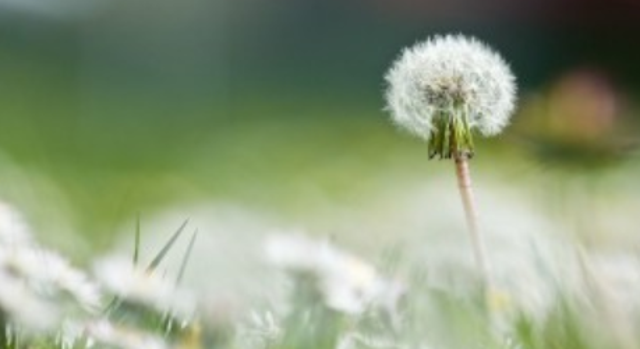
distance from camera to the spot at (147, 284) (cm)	67.8
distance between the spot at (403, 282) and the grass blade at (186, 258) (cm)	8.8
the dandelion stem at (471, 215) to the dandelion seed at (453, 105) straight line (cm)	3.4
